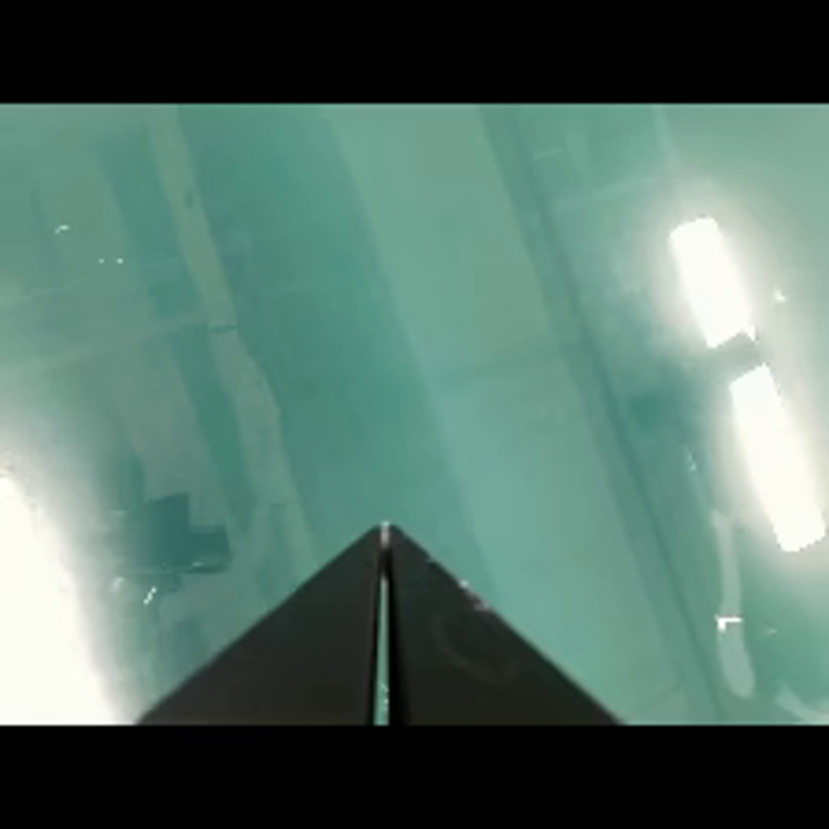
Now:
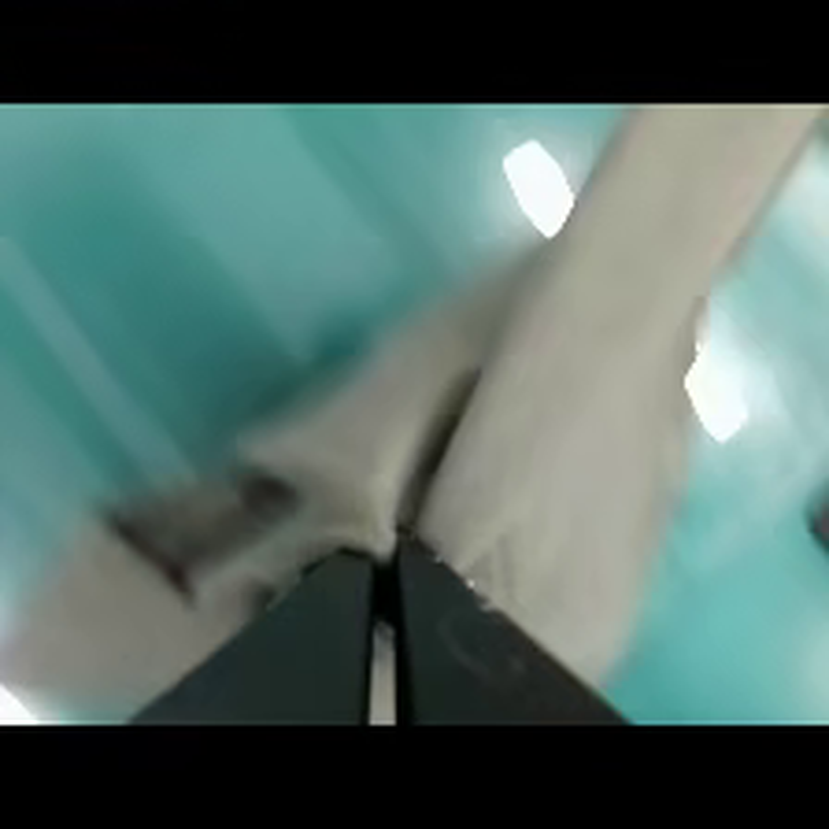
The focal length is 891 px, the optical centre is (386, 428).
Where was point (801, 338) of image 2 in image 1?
out of view
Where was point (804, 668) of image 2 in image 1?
out of view
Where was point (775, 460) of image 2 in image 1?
out of view
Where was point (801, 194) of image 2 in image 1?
out of view
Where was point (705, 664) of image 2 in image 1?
out of view
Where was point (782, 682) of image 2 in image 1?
out of view
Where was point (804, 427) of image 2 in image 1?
out of view
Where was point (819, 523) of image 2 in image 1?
out of view
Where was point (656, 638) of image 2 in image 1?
out of view
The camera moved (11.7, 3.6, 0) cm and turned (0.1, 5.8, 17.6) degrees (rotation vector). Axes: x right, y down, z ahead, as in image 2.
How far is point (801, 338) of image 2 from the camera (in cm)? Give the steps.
Same point in image 1: out of view, so can't triangulate
Estimated depth ≈ 68.6 cm
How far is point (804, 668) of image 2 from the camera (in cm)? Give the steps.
Same point in image 1: out of view, so can't triangulate
Estimated depth ≈ 61.5 cm
